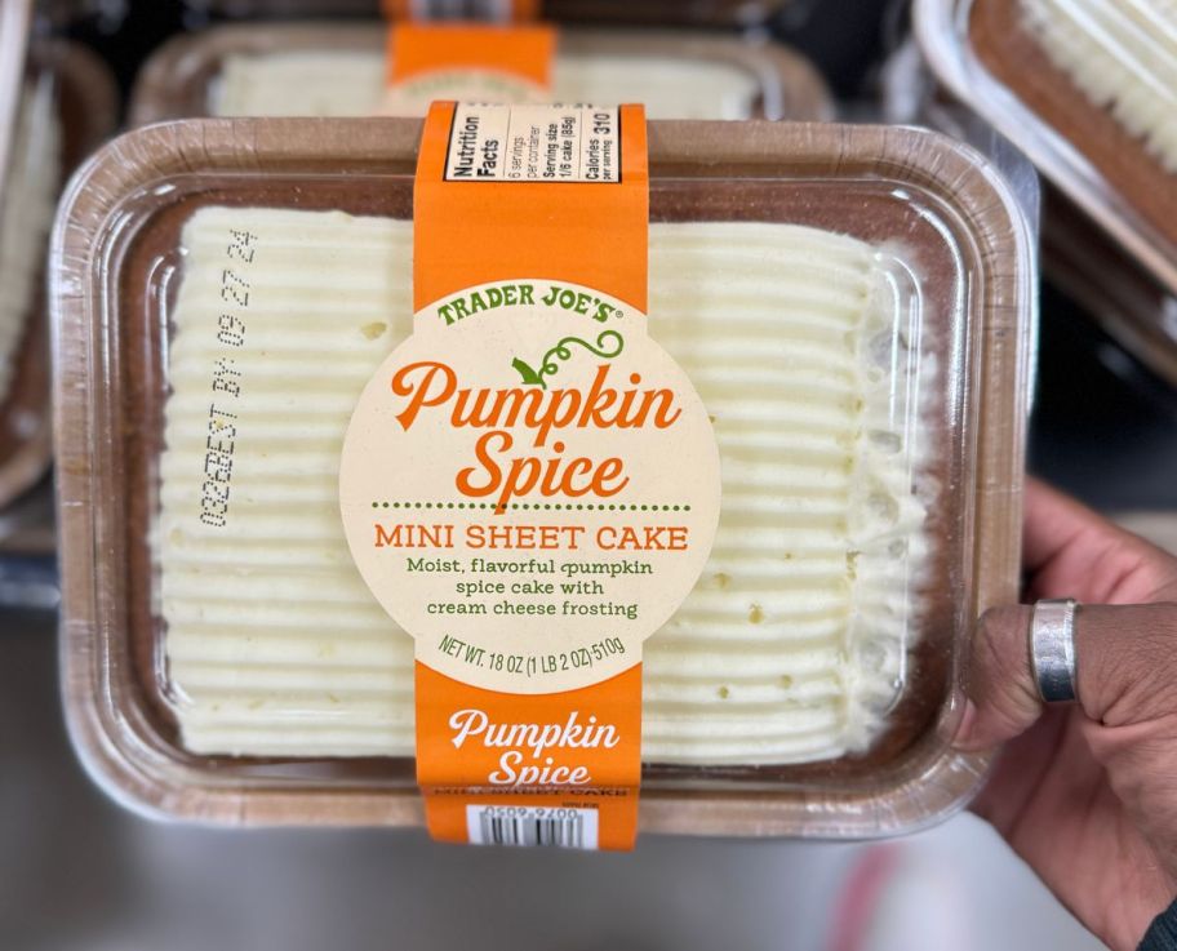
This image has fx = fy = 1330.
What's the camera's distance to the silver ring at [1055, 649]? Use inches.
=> 10.2 in
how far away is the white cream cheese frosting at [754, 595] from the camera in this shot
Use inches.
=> 10.7 in
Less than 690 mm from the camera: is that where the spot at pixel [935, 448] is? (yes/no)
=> yes
